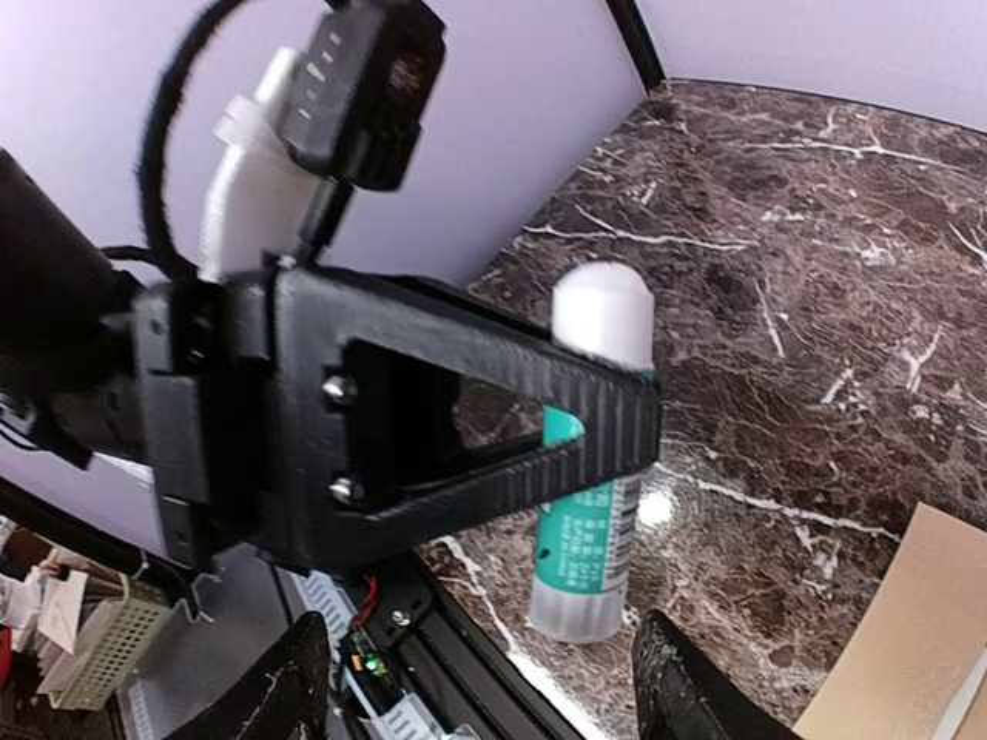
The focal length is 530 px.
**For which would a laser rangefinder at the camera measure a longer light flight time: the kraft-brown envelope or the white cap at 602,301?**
the kraft-brown envelope

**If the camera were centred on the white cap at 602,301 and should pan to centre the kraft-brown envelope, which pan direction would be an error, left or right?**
left

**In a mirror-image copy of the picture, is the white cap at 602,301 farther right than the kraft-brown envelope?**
yes

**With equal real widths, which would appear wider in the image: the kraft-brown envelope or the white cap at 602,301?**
the white cap

